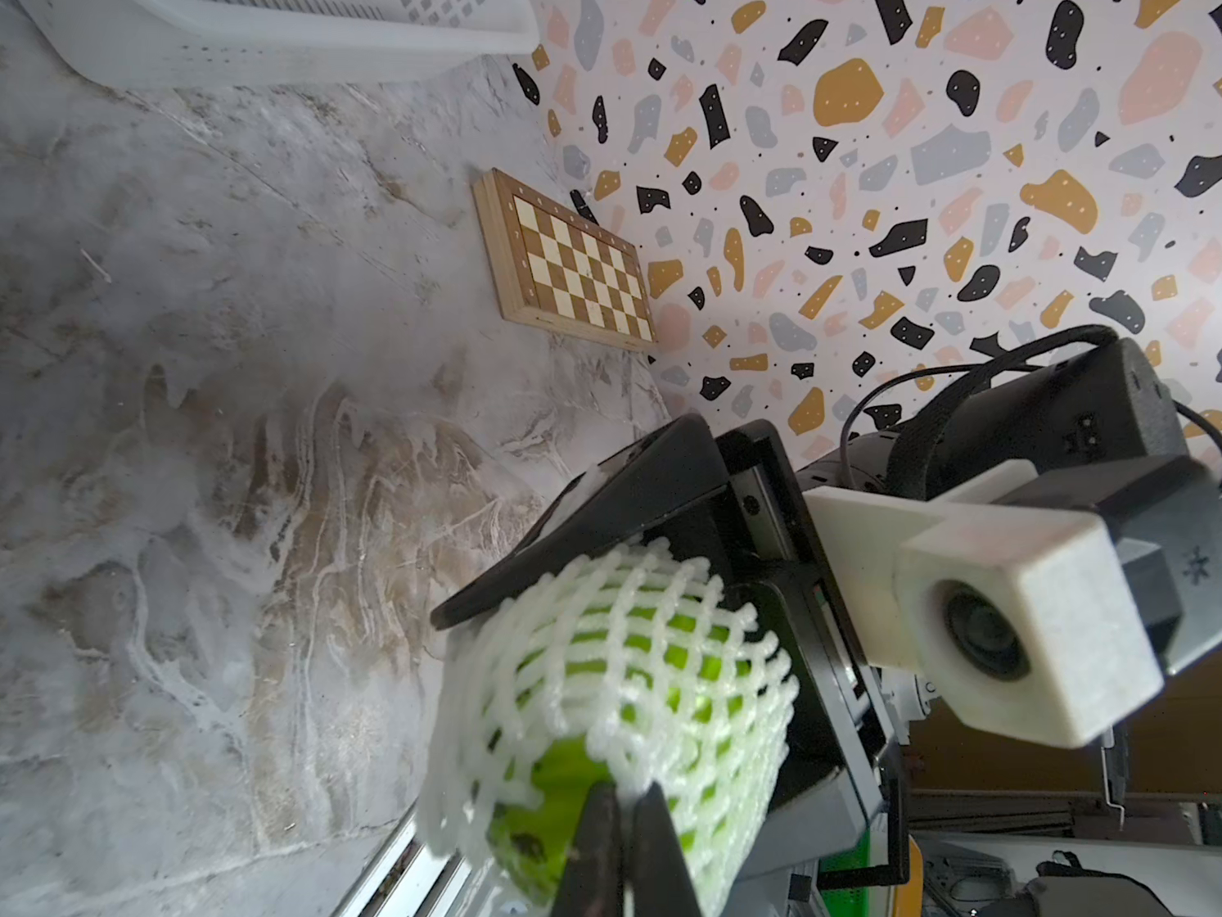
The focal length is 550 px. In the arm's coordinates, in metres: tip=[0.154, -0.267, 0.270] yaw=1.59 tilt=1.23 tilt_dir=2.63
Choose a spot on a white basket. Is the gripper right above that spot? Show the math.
White basket: at (137, 36)
Spot straight below the gripper: (125, 809)
Error right in the image ≈ -0.110 m, ignoring height (the point only appears right of the landing spot because of the viewpoint)
Error up in the image ≈ 0.279 m
Image right, in the arm's axes = (cos(yaw), sin(yaw)) = (cos(1.59), sin(1.59)) = (-0.019, 1.000)
Image up, in the arm's axes = (-sin(yaw), cos(yaw)) = (-1.000, -0.019)
Move = error right * image right + error up * image up = -0.110 * (-0.019, 1.000) + 0.279 * (-1.000, -0.019) = (-0.277, -0.115) m
New position = tip + move = (0.154, -0.267) + (-0.277, -0.115) = (-0.123, -0.382) m
Length of the move = sqrt((-0.277)^2 + (-0.115)^2) = 0.300 m
Lined up (within 0.02 m)? 0.300 >= 0.02, so no
